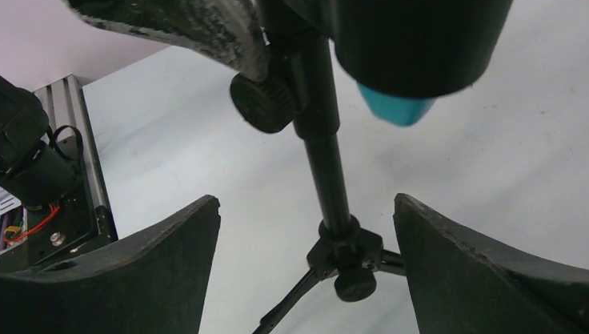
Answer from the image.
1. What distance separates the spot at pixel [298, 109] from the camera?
Approx. 11.0cm.
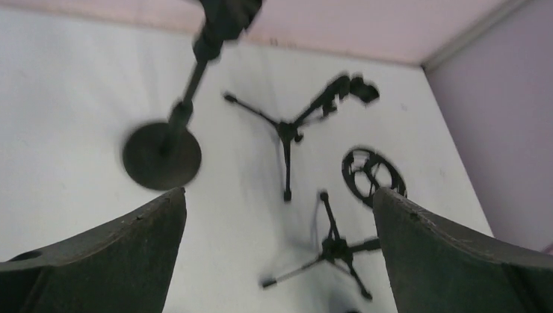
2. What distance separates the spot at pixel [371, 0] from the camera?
Approx. 64.7cm.
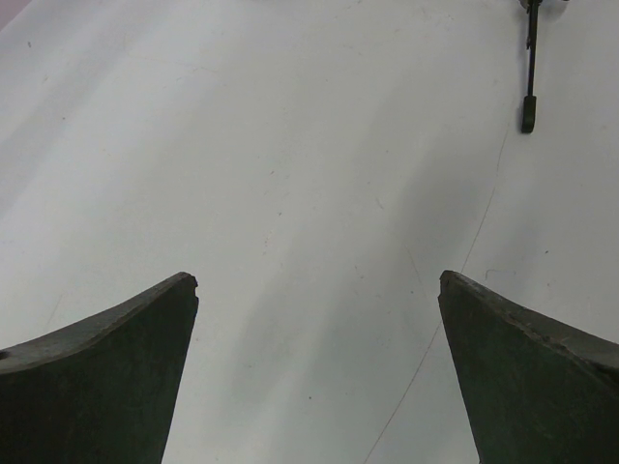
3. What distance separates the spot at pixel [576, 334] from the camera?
Approx. 8.8cm.
